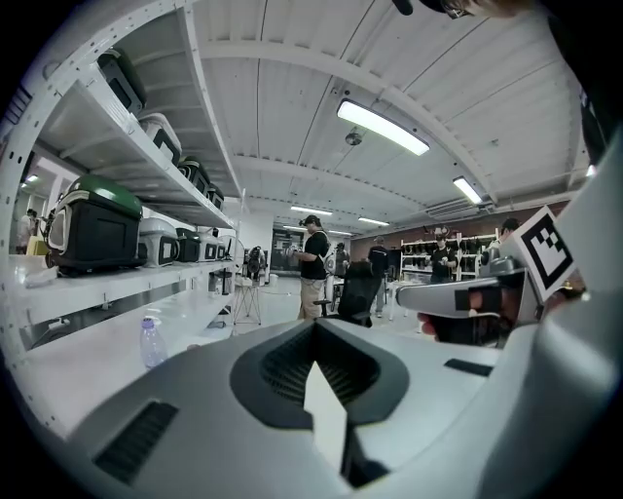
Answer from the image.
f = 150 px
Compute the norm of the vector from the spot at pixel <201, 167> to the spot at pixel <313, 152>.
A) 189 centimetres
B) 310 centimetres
A) 189 centimetres
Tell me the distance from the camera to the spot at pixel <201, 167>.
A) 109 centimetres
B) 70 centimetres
B) 70 centimetres
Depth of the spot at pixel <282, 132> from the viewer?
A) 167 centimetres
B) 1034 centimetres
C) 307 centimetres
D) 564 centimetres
A) 167 centimetres
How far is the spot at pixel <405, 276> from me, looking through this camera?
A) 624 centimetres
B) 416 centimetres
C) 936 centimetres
B) 416 centimetres
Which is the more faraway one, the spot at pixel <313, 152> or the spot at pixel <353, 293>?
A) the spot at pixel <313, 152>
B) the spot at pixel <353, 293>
A) the spot at pixel <313, 152>
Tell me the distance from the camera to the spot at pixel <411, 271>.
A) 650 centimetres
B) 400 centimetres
B) 400 centimetres
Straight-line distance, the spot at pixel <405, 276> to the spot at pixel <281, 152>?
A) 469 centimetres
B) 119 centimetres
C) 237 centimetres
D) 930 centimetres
A) 469 centimetres
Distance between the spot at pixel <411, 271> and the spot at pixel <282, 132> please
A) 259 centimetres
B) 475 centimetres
B) 475 centimetres
